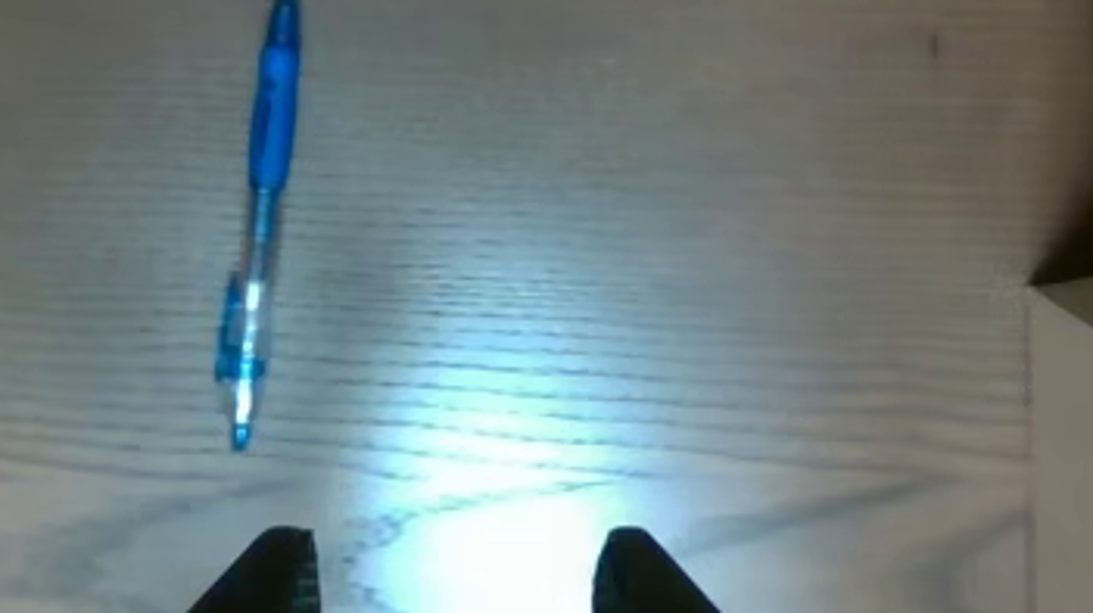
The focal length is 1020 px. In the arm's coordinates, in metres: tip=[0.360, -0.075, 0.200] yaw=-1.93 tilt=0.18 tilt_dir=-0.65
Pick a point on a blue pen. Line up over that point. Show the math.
Blue pen: pixel (260, 206)
Spot straight below the gripper: (406, 134)
Error right in the picture ~ -0.044 m
Error up in the picture ~ -0.021 m
Picture right, in the arm's axes = (cos(yaw), sin(yaw)) = (cos(-1.93), sin(-1.93)) = (-0.352, -0.936)
Picture up, in the arm's axes = (-sin(yaw), cos(yaw)) = (0.936, -0.352)
Move = error right * picture right + error up * picture up = -0.044 * (-0.352, -0.936) + (-0.021) * (0.936, -0.352) = (-0.004, 0.049) m
Goal = tip + move = (0.360, -0.075) + (-0.004, 0.049) = (0.356, -0.026) m
Distance to move = sqrt((-0.004)**2 + 0.049**2) = 0.049 m
Lined up already (within 0.02 m)? 0.049 >= 0.02, so no
